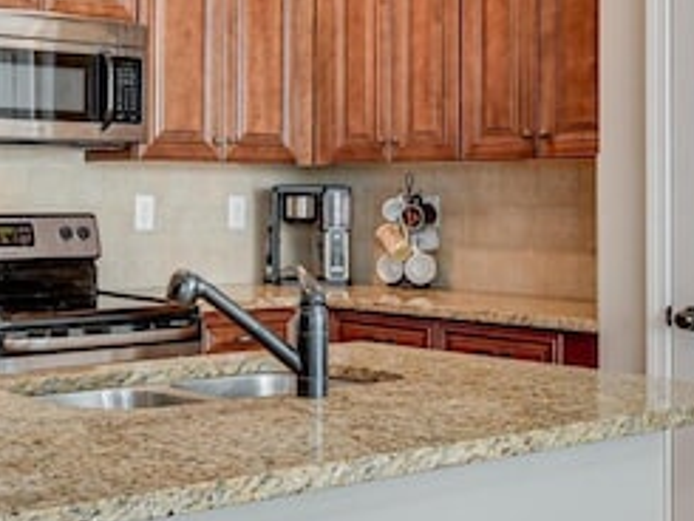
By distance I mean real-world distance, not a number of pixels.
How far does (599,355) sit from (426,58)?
4.04 ft

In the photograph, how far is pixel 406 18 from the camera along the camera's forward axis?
455 centimetres

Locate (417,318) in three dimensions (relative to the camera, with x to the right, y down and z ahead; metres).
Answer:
(0.21, 0.18, 4.20)

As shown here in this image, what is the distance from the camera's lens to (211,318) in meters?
4.27

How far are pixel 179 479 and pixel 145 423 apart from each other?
14.6 inches

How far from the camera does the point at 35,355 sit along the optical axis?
12.0ft

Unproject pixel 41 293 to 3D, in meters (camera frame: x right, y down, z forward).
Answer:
(-1.02, 0.11, 4.35)

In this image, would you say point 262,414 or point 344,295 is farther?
point 344,295

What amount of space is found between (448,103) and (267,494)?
297cm

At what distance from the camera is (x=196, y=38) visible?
14.8 ft

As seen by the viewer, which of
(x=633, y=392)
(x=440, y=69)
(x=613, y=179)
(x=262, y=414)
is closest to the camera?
(x=262, y=414)

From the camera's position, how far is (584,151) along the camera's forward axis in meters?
4.06

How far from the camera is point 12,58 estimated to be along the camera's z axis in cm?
393

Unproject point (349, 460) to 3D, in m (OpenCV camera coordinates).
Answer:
(0.00, 0.25, 1.70)

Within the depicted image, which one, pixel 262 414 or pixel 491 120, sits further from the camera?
pixel 491 120

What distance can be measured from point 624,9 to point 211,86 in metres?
1.48

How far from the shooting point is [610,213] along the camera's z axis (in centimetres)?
374

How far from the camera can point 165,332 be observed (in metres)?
4.04

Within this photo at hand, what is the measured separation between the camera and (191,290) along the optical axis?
203 centimetres

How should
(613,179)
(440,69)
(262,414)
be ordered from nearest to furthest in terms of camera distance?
(262,414), (613,179), (440,69)

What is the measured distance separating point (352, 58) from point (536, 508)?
2.72 m

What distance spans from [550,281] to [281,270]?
1.09m

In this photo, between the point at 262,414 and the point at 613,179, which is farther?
the point at 613,179
